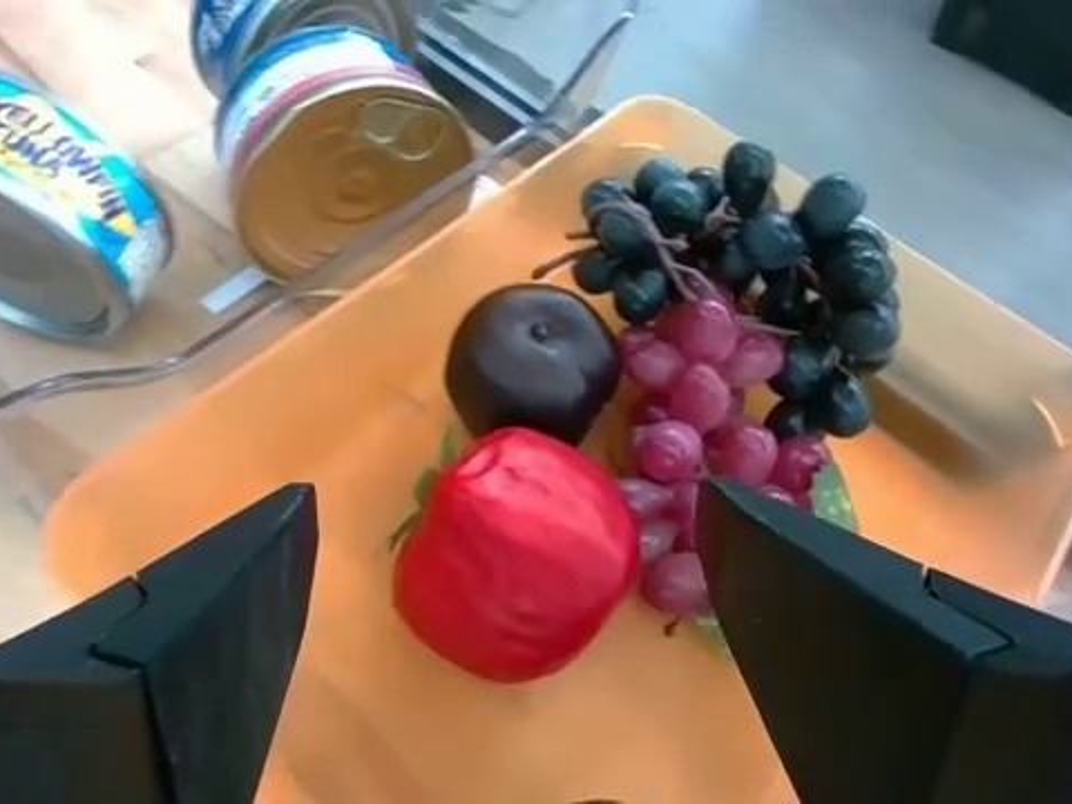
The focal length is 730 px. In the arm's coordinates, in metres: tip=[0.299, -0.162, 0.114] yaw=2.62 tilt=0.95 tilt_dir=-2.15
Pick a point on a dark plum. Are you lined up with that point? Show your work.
Dark plum: pixel (530, 362)
Going straight down, the gripper lands at: (469, 663)
Error right in the image ≈ 0.018 m
Error up in the image ≈ 0.084 m
Image right, in the arm's axes = (cos(yaw), sin(yaw)) = (cos(2.62), sin(2.62)) = (-0.867, 0.498)
Image up, in the arm's axes = (-sin(yaw), cos(yaw)) = (-0.498, -0.867)
Move = error right × image right + error up × image up = 0.018 × (-0.867, 0.498) + 0.084 × (-0.498, -0.867) = (-0.057, -0.064) m
Target = tip + move = (0.299, -0.162) + (-0.057, -0.064) = (0.242, -0.226) m
Distance to move = √((-0.057)² + (-0.064)²) = 0.086 m
Lined up (within 0.02 m)? 0.086 ≥ 0.02, so no
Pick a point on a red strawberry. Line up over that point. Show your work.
Red strawberry: pixel (514, 554)
Going straight down, the gripper lands at: (469, 663)
Error right in the image ≈ 0.009 m
Error up in the image ≈ 0.022 m
Image right, in the arm's axes = (cos(yaw), sin(yaw)) = (cos(2.62), sin(2.62)) = (-0.867, 0.498)
Image up, in the arm's axes = (-sin(yaw), cos(yaw)) = (-0.498, -0.867)
Move = error right × image right + error up × image up = 0.009 × (-0.867, 0.498) + 0.022 × (-0.498, -0.867) = (-0.019, -0.015) m
Target = tip + move = (0.299, -0.162) + (-0.019, -0.015) = (0.280, -0.177) m
Distance to move = √((-0.019)² + (-0.015)²) = 0.024 m
Lined up before the move (within 0.02 m)? 0.024 ≥ 0.02, so no
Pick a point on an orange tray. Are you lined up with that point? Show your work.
Orange tray: pixel (1017, 369)
Going straight down, the gripper lands at: (469, 663)
Error right in the image ≈ 0.183 m
Error up in the image ≈ 0.096 m
Image right, in the arm's axes = (cos(yaw), sin(yaw)) = (cos(2.62), sin(2.62)) = (-0.867, 0.498)
Image up, in the arm's axes = (-sin(yaw), cos(yaw)) = (-0.498, -0.867)
Move = error right × image right + error up × image up = 0.183 × (-0.867, 0.498) + 0.096 × (-0.498, -0.867) = (-0.206, 0.008) m
Target = tip + move = (0.299, -0.162) + (-0.206, 0.008) = (0.093, -0.154) m
Distance to move = √((-0.206)² + 0.008²) = 0.206 m
Lined up (within 0.02 m)? 0.206 ≥ 0.02, so no
